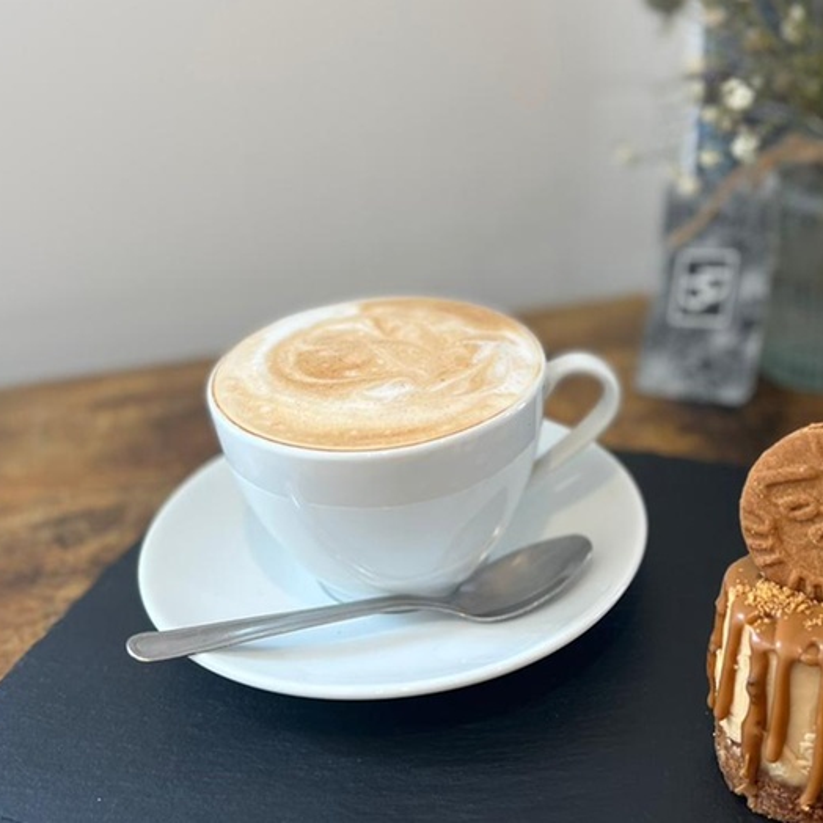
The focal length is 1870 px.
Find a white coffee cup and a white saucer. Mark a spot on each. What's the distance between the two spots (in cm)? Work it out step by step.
White coffee cup: pixel (407, 481), depth ≈ 52.1 cm
White saucer: pixel (380, 649), depth ≈ 54.0 cm
Gap in the image plane ≈ 5.0 cm
Depth gap = 54.0 − 52.1 = 1.9 cm
Distance = √(gap in the image plane² + depth gap²) = √(5.0² + 1.9²) = 5.3 cm
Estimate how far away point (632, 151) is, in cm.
76.2
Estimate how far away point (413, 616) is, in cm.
55.6
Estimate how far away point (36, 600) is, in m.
0.601
